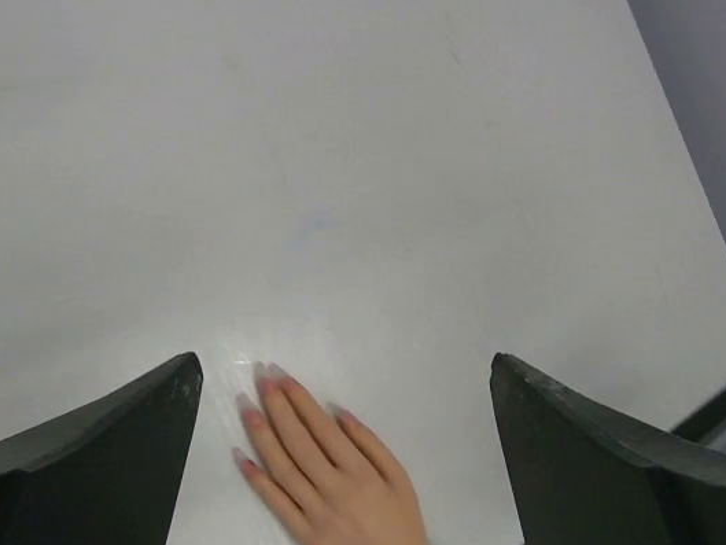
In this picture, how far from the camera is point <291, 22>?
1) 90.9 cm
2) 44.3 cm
2

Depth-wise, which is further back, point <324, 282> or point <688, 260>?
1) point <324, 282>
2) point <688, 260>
2

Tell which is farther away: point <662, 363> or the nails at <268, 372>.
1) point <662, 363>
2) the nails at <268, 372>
1

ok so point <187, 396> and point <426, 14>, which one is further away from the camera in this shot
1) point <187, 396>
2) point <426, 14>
2

